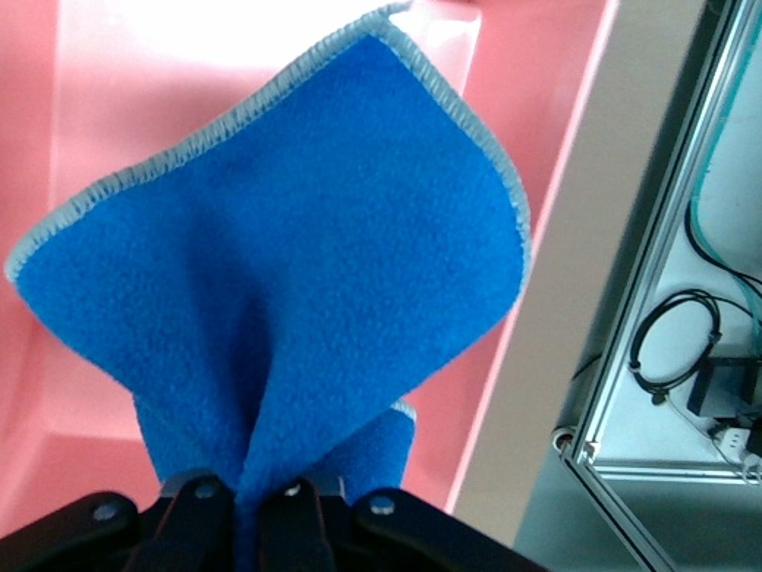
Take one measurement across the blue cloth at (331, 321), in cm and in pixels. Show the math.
Actual size ~ 11.9 cm
Opposite edges: (198, 133), (411, 435)
Size in the image = sqrt((411 - 198)**2 + (435 - 133)**2) = 370 px
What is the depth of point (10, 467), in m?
0.31
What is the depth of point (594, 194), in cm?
35.0
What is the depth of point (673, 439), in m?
1.29
